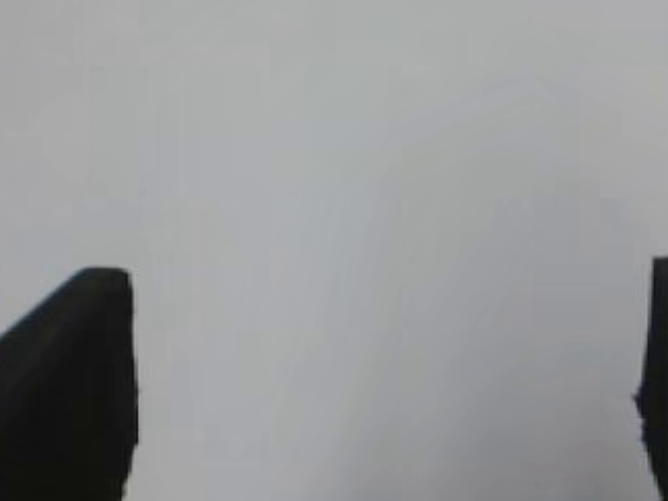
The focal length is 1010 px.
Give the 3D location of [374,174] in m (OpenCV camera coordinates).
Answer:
(0.016, -0.030, 0.398)

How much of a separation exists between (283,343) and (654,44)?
206mm

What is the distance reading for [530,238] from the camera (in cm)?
38.1

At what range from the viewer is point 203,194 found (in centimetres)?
39.7

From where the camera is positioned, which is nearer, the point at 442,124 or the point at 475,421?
the point at 475,421

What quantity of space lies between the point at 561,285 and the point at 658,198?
0.06 meters

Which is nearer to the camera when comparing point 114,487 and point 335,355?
point 114,487

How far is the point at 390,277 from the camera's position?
0.38 m

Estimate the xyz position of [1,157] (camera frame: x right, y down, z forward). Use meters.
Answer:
(-0.131, -0.037, 0.409)

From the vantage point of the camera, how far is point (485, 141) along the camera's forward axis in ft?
1.32

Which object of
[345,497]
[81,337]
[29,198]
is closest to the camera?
[81,337]

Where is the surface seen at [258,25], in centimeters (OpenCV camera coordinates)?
(-3.3, -9.8, 43.9)

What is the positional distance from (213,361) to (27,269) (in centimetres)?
8.0

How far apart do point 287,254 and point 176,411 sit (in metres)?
0.07

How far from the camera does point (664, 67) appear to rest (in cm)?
41.7

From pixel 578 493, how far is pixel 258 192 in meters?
0.16

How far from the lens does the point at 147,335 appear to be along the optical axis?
1.213 ft

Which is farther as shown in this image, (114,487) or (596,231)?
(596,231)

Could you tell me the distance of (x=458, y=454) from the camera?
34.5 cm

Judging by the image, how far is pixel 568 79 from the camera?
16.39 inches

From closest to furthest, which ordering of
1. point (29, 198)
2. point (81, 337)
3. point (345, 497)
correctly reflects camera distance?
point (81, 337) < point (345, 497) < point (29, 198)

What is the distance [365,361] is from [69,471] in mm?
262

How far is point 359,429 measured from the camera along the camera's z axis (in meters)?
0.35
